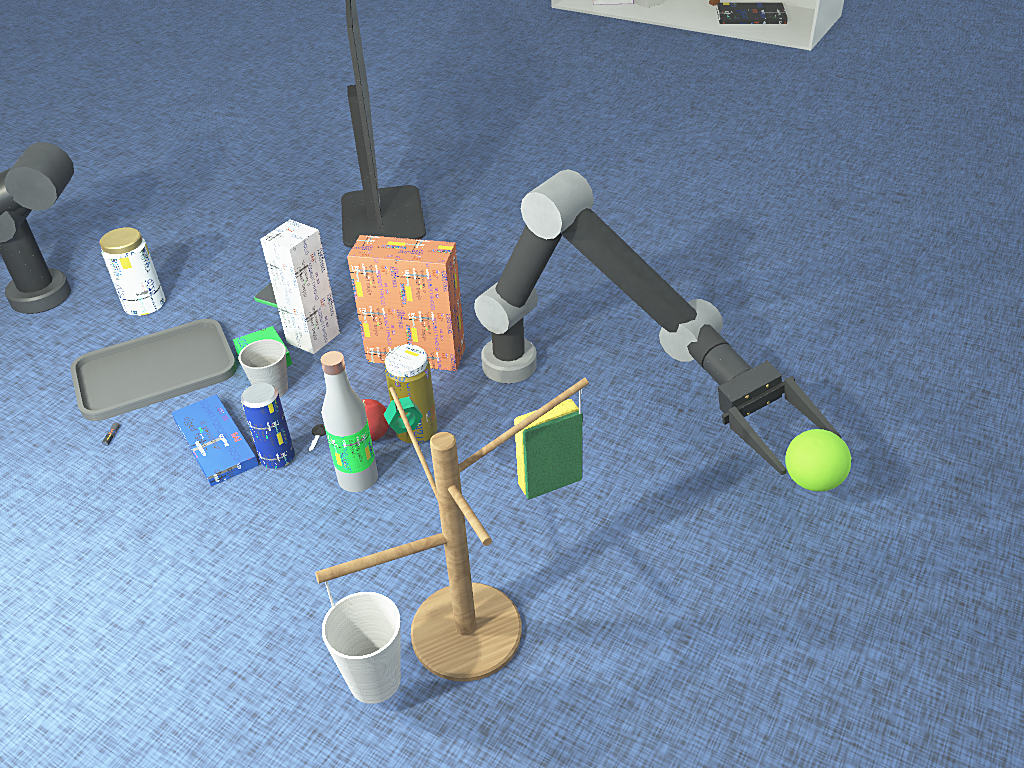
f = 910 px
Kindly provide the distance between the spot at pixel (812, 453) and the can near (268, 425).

About 76 centimetres.

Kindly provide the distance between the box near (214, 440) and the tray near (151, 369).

About 26 centimetres.

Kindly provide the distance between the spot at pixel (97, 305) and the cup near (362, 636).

About 101 centimetres.

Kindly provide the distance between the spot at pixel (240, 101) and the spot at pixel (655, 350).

About 145 centimetres.

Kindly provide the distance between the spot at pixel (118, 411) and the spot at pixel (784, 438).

About 106 centimetres.

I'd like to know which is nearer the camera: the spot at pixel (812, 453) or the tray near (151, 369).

Closer: the spot at pixel (812, 453)

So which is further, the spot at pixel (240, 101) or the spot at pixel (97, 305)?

The spot at pixel (240, 101) is the farther one.

